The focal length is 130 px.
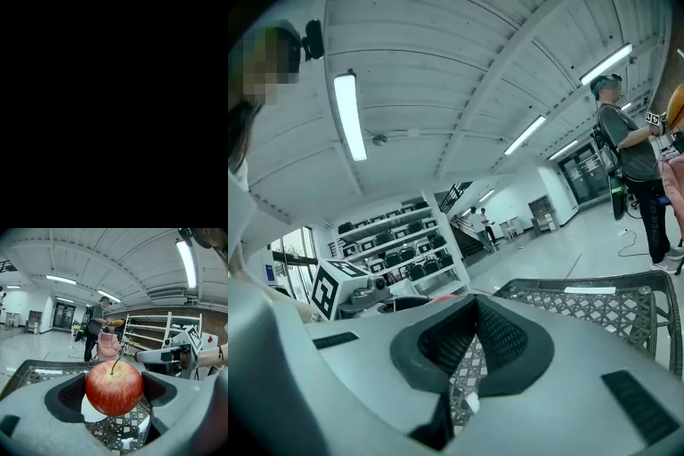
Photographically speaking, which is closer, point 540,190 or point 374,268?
point 374,268

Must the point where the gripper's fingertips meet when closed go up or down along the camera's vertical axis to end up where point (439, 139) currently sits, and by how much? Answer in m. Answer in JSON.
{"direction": "up", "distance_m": 1.822}

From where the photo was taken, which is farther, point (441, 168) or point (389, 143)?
point (441, 168)

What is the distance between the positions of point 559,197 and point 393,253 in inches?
214.48

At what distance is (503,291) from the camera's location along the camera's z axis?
572 mm

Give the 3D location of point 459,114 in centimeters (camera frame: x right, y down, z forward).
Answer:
(-0.6, -199.2, 196.0)

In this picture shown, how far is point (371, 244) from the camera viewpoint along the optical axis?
2339 millimetres

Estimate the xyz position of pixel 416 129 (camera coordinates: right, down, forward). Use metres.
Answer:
(-0.615, -1.423, 1.704)

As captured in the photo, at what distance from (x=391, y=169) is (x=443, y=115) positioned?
1.60 meters

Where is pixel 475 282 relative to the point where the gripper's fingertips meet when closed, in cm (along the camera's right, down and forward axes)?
(42.5, 119.4, 279.0)

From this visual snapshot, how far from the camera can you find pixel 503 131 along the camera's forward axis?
2.66 metres

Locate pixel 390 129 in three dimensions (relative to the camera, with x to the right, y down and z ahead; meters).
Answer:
(-1.106, -1.576, 1.834)

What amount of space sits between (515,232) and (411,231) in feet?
11.95

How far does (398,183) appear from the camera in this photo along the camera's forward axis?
10.692 ft

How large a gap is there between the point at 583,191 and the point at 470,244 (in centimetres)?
544.7

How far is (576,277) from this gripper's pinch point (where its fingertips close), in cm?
185.1

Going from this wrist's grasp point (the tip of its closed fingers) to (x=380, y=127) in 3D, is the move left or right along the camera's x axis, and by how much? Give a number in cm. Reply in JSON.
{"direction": "left", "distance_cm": 122.5}

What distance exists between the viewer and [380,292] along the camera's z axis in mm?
180

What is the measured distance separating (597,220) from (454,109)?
421.3cm

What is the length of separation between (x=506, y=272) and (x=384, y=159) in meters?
3.39

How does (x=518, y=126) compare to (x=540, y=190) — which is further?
(x=540, y=190)

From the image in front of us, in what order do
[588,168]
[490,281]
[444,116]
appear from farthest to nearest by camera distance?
[588,168], [490,281], [444,116]

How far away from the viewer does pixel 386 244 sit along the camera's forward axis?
2.43m

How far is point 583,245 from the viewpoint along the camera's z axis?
5.832ft

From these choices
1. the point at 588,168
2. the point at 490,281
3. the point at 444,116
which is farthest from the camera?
the point at 588,168

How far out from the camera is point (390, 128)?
1.81m

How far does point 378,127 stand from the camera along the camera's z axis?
1692 mm
